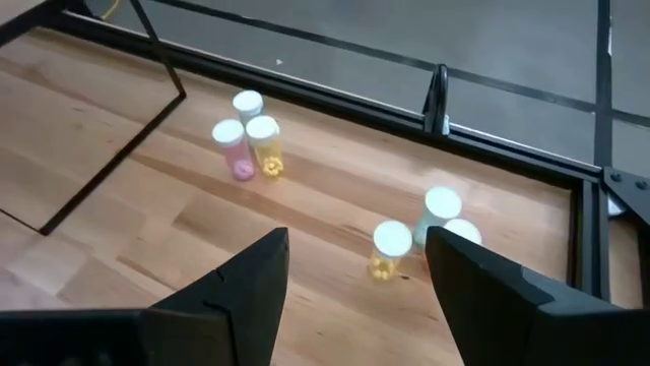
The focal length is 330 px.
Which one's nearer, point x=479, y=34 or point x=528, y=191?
Point x=528, y=191

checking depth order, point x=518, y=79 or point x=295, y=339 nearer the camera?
Point x=295, y=339

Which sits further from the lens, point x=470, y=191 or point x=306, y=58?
Point x=306, y=58

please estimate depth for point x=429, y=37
1.86 m

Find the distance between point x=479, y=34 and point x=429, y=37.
0.30 m

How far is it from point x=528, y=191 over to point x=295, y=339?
0.25 m

